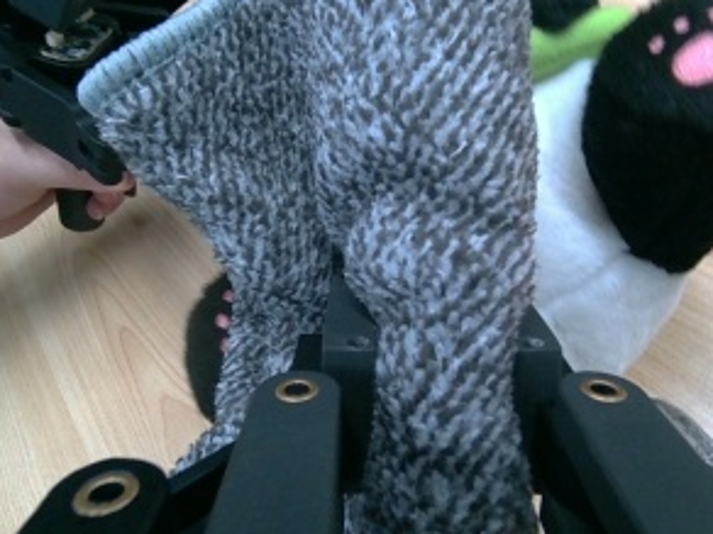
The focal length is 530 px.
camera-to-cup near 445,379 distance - not in the image
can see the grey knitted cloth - true
